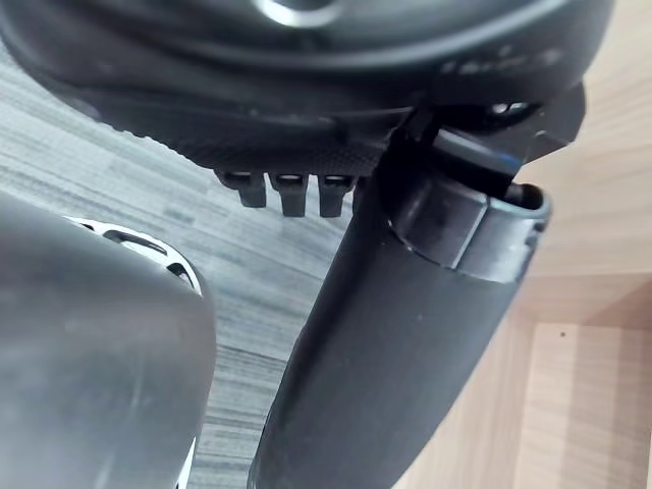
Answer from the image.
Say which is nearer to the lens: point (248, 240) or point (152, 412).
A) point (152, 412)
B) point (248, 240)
A) point (152, 412)
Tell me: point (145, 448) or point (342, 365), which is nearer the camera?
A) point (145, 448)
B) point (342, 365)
B) point (342, 365)
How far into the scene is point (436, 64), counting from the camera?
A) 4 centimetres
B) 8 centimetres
A) 4 centimetres
